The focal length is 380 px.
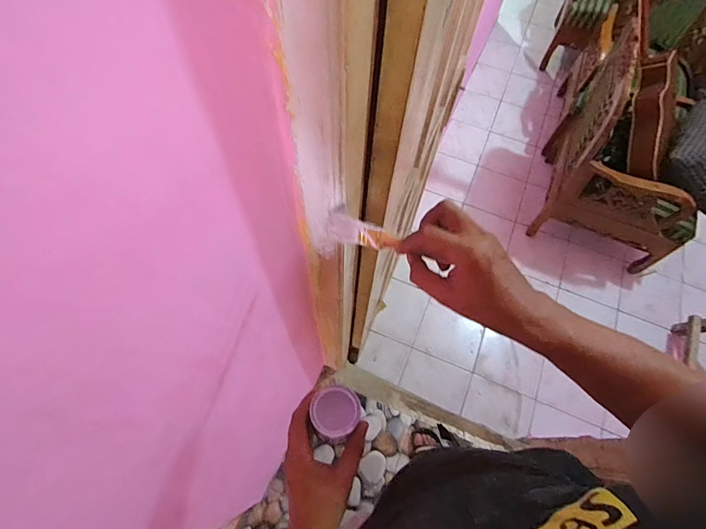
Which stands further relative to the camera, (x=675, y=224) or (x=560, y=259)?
(x=560, y=259)

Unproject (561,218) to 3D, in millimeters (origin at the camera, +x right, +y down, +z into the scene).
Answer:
(1072, -235, 1971)

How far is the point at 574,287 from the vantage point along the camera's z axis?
2099 millimetres

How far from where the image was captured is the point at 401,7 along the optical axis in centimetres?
34.2

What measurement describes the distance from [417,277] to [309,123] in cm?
17.8

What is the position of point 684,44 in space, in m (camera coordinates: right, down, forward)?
(1.774, -1.181, 2.050)

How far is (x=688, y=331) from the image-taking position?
1.800m

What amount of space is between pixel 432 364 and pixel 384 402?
0.484 m

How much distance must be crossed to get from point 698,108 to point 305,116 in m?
2.219

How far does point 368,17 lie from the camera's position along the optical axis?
0.966ft

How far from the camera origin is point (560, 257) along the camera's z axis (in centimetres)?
207.8

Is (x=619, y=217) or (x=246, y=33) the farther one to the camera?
(x=619, y=217)

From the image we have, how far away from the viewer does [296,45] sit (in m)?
0.283

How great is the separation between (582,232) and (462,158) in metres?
0.803

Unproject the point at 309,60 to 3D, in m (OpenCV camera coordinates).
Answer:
(-0.032, -0.154, 0.288)

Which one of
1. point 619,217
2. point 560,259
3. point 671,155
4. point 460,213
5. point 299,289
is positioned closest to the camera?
point 460,213

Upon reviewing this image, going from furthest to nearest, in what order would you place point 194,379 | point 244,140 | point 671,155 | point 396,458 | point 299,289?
point 671,155 > point 396,458 > point 299,289 > point 194,379 > point 244,140

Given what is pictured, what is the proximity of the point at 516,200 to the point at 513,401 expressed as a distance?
1.151 m

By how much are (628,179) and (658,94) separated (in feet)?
1.142

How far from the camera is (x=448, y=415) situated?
1.432 meters

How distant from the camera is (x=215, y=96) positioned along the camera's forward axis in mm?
254

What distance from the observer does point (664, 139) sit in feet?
5.004

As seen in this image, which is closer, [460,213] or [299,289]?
[460,213]
